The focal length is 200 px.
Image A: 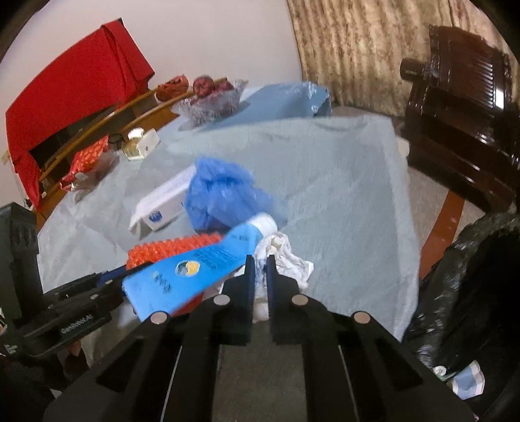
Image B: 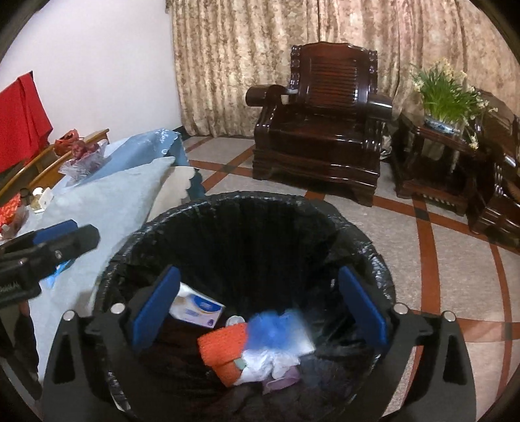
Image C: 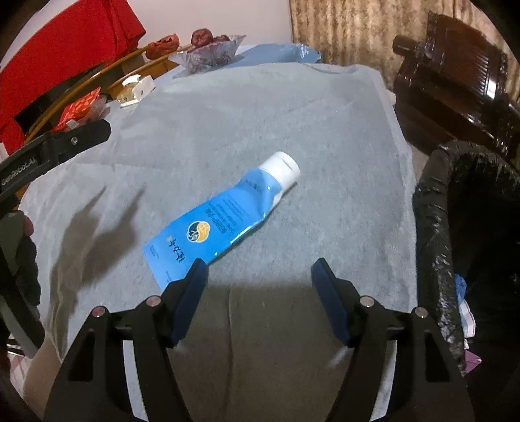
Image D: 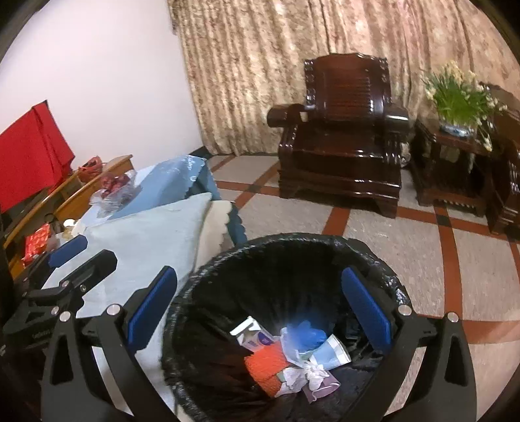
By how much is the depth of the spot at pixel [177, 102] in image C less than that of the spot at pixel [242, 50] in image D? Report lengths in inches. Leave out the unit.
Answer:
48.8
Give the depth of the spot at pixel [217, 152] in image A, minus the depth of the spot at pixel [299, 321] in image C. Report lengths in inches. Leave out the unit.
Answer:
10.5
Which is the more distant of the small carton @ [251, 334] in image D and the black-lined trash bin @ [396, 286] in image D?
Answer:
small carton
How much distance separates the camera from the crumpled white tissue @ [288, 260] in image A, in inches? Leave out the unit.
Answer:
5.5
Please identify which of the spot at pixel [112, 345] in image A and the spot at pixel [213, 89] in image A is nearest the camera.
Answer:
spot at pixel [112, 345] in image A
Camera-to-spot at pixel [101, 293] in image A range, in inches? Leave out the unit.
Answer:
3.9
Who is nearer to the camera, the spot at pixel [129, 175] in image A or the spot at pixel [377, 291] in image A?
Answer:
spot at pixel [377, 291] in image A
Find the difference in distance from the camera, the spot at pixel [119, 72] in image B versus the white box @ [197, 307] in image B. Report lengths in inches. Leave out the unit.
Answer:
38.8
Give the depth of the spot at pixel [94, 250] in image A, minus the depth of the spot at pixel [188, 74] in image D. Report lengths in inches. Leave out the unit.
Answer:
-69.1
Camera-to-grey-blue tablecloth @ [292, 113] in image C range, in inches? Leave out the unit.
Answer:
9.2
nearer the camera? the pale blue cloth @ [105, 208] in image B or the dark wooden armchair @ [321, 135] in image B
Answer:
pale blue cloth
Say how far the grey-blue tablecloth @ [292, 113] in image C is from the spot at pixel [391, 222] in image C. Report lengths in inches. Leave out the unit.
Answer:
7.2
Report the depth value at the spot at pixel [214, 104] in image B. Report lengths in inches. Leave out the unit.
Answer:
79.5
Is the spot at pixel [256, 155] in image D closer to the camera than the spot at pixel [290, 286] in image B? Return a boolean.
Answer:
False
